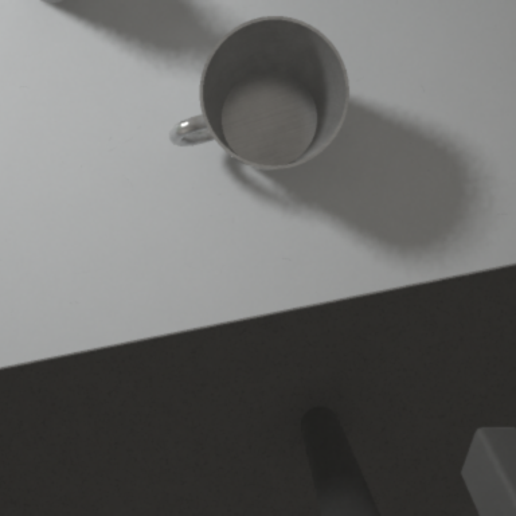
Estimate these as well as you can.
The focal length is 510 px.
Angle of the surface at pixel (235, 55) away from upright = 5 deg
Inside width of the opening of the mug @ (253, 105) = 9 centimeters
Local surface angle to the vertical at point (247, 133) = 90 deg
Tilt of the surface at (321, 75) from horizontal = 85 deg
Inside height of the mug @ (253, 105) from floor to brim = 8 centimeters
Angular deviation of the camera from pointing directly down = 5 deg
